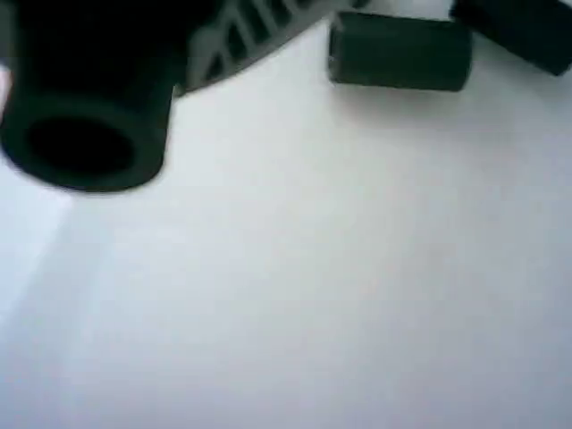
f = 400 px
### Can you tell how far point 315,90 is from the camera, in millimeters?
Approximately 220mm.

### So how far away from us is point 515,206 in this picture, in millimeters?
Approximately 237mm.

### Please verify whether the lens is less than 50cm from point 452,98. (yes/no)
Yes.

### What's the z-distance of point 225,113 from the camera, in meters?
Approximately 0.221m.

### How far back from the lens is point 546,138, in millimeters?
Approximately 229mm.

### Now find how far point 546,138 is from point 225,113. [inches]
Approximately 7.1in.

